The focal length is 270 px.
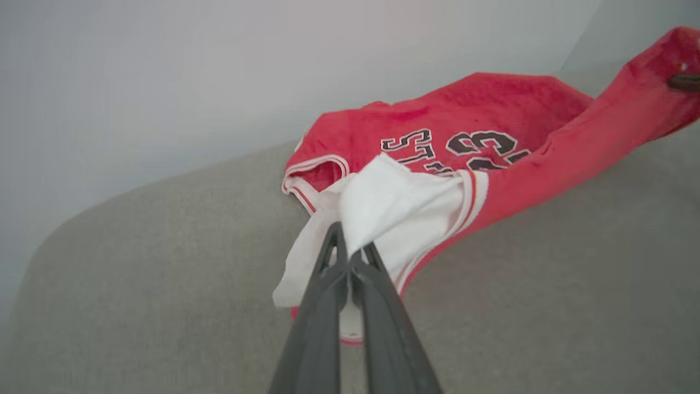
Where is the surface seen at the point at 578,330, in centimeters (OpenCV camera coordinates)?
(17.8, 11.0, 19.8)

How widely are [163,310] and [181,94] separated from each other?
276mm

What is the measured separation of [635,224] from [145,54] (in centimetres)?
55.3

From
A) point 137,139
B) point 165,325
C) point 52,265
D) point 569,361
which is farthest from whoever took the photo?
point 137,139

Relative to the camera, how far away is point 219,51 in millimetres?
334

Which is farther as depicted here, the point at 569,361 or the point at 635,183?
the point at 635,183

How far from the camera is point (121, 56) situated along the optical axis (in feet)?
0.999

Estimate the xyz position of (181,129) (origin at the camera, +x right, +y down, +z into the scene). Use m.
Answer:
(-0.252, -0.091, 0.402)

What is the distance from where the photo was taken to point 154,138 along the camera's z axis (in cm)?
39.8

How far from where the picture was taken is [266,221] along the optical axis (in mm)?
288

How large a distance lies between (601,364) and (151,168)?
1.943ft

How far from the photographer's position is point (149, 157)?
42.0 cm

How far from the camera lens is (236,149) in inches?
18.12

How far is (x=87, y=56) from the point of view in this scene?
0.293 meters

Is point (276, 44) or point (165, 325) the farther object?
point (276, 44)

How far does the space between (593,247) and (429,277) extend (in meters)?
0.150

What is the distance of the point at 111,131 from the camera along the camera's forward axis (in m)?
0.369
